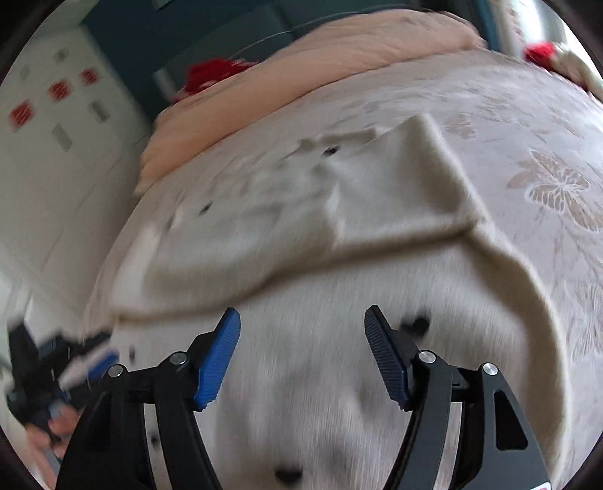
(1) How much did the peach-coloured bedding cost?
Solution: I can't tell what it cost just from looking at it.
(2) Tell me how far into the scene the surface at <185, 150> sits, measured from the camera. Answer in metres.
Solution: Roughly 0.717 m
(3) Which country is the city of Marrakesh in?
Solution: Marrakesh is in Morocco.
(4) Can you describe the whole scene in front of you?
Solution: I'm looking across a bed with a pale, patterned cover, and a cream knitted item with dark spots is spread out on it, partly folded over. Peach-coloured bedding and something red lie towards the far end, and a white wall or furniture surface with small red and grey squares is on the left. My two gripper fingers with blue pads are at the bottom, and part of another gripper-like device with a hand near it shows at the lower left.
